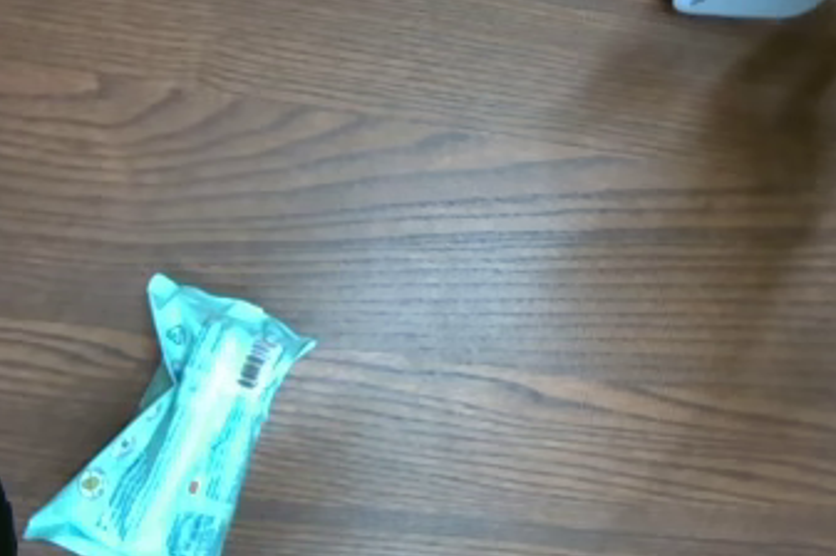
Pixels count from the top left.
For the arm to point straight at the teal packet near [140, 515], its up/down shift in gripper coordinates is 179 millimetres down.
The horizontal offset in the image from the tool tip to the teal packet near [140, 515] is 118 millimetres left.
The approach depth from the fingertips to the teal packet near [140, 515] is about 178 millimetres.
